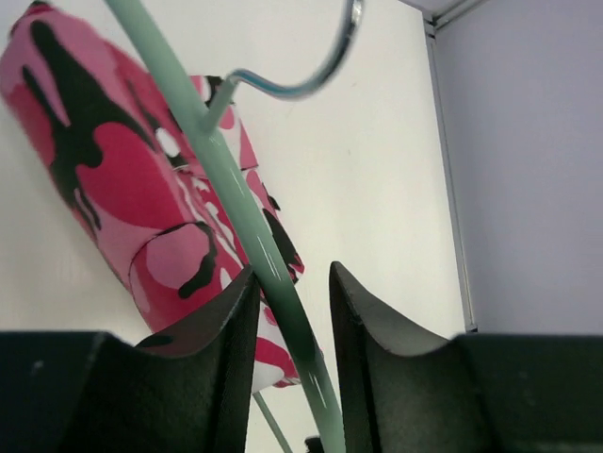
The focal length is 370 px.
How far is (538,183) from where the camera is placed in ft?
2.17

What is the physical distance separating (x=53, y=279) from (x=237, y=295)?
0.991ft

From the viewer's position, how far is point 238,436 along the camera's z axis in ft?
0.31

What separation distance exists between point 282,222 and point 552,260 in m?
0.50

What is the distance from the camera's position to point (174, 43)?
42.6 cm

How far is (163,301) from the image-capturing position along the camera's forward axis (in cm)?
22.2

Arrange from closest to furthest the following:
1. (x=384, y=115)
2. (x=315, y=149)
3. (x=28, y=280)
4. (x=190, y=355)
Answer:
(x=190, y=355) < (x=28, y=280) < (x=315, y=149) < (x=384, y=115)

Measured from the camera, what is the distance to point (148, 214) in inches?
8.59

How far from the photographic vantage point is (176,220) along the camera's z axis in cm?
22.2

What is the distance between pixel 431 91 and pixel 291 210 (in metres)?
0.43

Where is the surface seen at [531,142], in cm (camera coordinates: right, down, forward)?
(41.7, -15.7, 66.6)

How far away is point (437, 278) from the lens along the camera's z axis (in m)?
0.65

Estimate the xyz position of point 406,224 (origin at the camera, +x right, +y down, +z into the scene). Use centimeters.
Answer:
(17.4, -0.8, 61.9)

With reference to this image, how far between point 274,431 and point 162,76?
0.42 meters

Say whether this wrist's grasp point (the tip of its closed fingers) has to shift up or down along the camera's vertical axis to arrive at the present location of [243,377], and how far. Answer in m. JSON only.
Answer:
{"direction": "down", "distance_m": 0.023}

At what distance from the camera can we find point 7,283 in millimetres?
310

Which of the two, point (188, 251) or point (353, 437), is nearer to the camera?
point (353, 437)

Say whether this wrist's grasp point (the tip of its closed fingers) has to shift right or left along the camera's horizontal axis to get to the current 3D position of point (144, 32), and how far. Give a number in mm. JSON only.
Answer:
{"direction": "left", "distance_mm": 53}

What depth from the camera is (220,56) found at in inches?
18.05

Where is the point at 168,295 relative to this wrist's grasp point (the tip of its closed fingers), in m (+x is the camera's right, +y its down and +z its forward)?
(-0.077, 0.022, 0.072)

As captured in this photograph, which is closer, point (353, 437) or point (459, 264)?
point (353, 437)

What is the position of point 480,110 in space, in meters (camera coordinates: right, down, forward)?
(0.360, -0.238, 0.743)

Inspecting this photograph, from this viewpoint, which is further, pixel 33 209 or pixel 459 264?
pixel 459 264

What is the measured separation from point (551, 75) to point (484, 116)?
128mm

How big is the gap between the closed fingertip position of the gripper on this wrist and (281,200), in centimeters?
33.6

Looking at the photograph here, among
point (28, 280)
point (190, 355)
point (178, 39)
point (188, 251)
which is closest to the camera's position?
point (190, 355)

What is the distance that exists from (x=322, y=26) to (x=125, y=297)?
0.48 m
